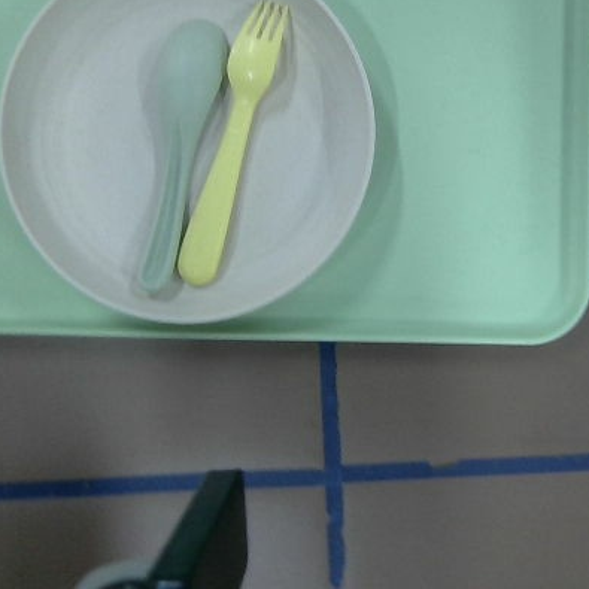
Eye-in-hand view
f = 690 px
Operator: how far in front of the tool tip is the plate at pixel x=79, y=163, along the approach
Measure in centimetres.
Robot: The plate at pixel x=79, y=163 is 23.2 centimetres ahead.
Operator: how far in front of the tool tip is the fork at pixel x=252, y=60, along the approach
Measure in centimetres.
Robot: The fork at pixel x=252, y=60 is 23.0 centimetres ahead.
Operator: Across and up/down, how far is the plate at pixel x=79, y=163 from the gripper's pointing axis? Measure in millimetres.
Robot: The gripper should go 192 millimetres left and 73 millimetres up.
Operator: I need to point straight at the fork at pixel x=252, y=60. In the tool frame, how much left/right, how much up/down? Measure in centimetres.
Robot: The in-plane displacement from the gripper axis to the fork at pixel x=252, y=60 amounts to 9.4 centimetres left and 12.9 centimetres up.
